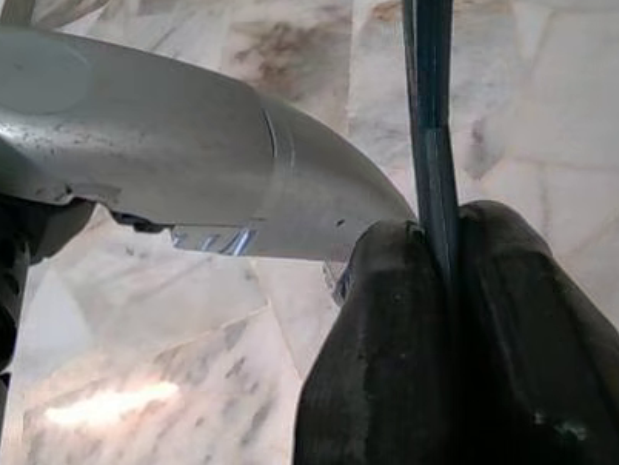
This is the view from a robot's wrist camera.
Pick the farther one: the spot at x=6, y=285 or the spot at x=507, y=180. spot at x=507, y=180
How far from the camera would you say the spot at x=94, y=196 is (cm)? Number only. 28.2
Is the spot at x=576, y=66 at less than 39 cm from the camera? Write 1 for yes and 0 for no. 0
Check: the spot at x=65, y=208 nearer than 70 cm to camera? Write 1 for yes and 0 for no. 1
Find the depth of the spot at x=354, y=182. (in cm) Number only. 35.0
